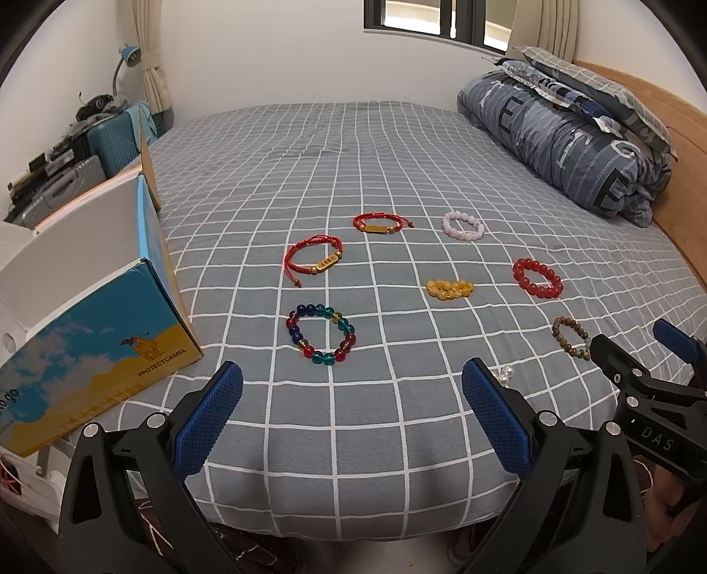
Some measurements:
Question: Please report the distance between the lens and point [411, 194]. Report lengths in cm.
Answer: about 45.5 cm

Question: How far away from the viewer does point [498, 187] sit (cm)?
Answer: about 53.1 cm

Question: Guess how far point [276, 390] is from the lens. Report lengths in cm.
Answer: about 19.7 cm

